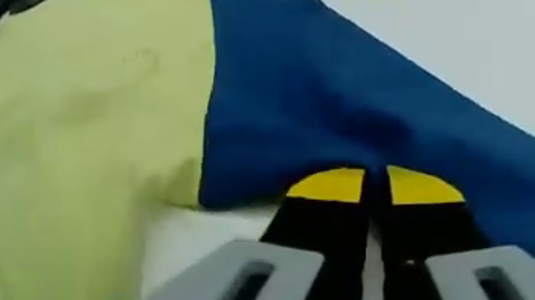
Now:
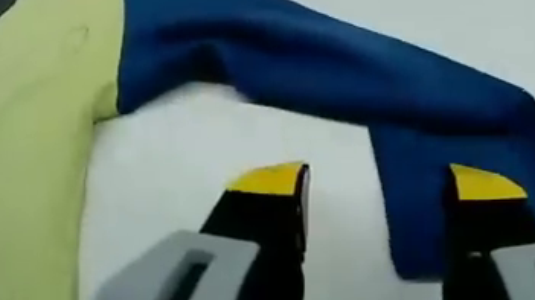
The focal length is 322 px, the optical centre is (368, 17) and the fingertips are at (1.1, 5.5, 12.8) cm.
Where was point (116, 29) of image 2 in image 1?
[202, 69]
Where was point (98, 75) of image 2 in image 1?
[170, 136]
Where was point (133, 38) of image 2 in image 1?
[226, 90]
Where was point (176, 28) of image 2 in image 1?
[293, 96]
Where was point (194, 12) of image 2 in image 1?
[319, 78]
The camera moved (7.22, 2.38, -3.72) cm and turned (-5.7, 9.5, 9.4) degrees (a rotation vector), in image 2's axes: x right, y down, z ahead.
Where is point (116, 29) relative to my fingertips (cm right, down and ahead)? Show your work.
Same point in image 1: (202, 69)
Lens distortion: too large to triangulate
Depth ≈ 18.5 cm
Right of the camera ≈ -18.7 cm
Down from the camera ≈ 0.9 cm
Offset = (right, down, depth) − fingertips = (-18.7, 0.9, 18.5) − (1.1, 5.5, 12.8) = (-19.8, -4.6, 5.7) cm
If I closed now, would that point be between the fingertips? no
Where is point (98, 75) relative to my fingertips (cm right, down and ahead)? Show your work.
Same point in image 1: (170, 136)
Lens distortion: too large to triangulate
Depth ≈ 15.5 cm
Right of the camera ≈ -18.0 cm
Down from the camera ≈ 3.8 cm
Offset = (right, down, depth) − fingertips = (-18.0, 3.8, 15.5) − (1.1, 5.5, 12.8) = (-19.1, -1.7, 2.7) cm
If I closed now, would that point be between the fingertips? no
